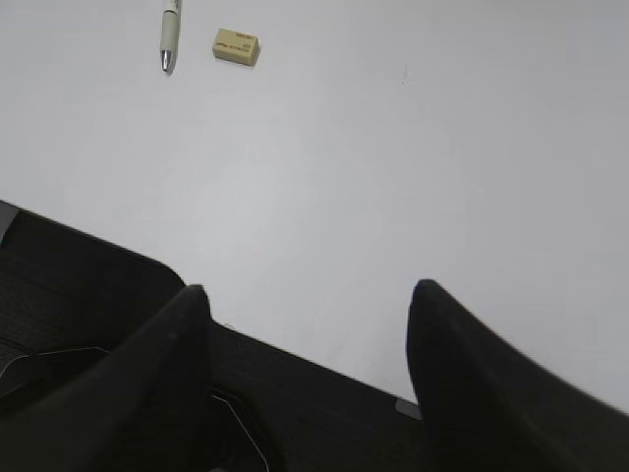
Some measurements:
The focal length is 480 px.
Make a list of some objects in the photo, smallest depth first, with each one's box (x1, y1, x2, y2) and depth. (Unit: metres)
beige eraser: [212, 29, 259, 66], 0.383 m
white pen: [160, 0, 181, 73], 0.389 m

